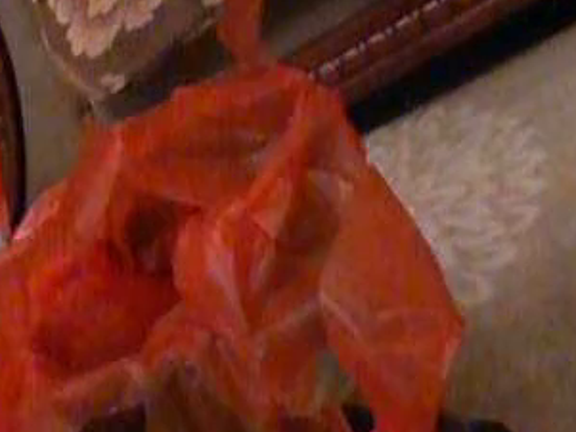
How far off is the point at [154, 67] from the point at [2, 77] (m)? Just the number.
0.296

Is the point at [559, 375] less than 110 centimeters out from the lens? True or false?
true

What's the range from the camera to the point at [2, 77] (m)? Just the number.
1.000

